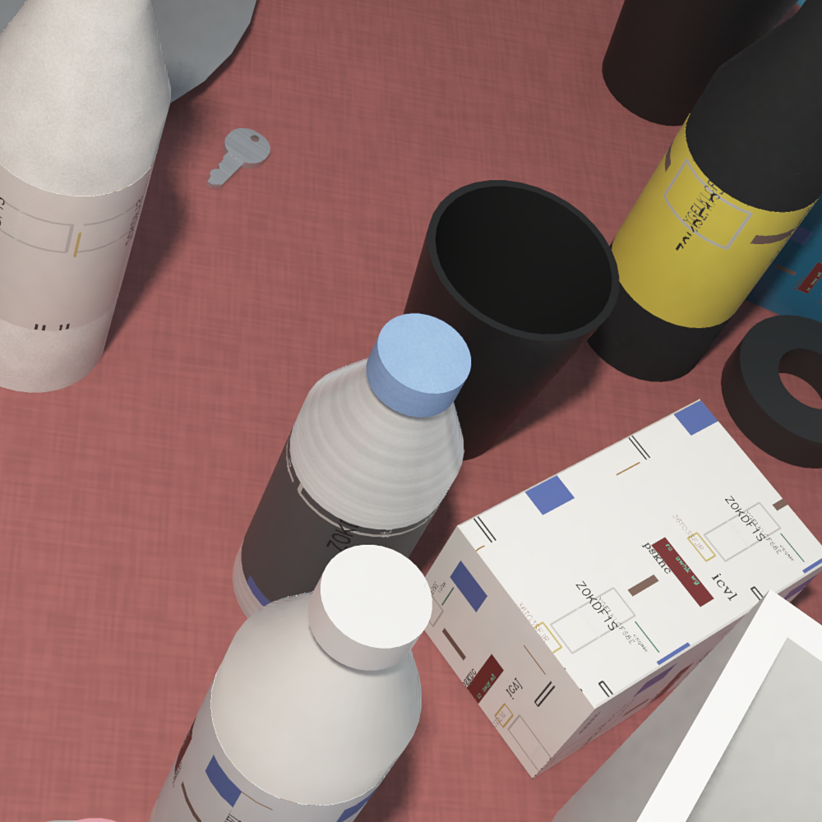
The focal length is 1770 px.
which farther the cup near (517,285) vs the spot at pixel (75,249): The cup near (517,285)
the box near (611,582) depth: 622 millimeters
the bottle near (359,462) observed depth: 555 millimeters
